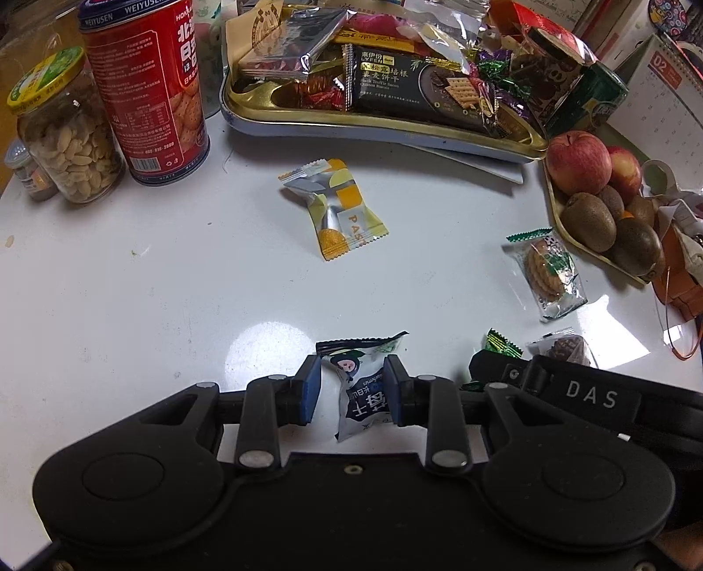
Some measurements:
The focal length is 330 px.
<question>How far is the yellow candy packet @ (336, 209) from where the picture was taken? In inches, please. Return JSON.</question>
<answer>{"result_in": 8.7}</answer>
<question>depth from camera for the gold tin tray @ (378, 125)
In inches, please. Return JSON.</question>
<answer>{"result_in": 8.7}</answer>
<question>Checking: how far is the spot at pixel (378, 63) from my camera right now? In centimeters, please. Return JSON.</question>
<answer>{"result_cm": 20.6}</answer>
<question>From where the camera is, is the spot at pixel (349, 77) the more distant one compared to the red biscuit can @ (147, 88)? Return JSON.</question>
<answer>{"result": true}</answer>
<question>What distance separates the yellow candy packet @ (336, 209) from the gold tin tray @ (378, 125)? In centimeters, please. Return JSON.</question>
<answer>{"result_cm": 7.2}</answer>
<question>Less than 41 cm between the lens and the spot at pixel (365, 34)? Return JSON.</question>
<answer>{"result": true}</answer>
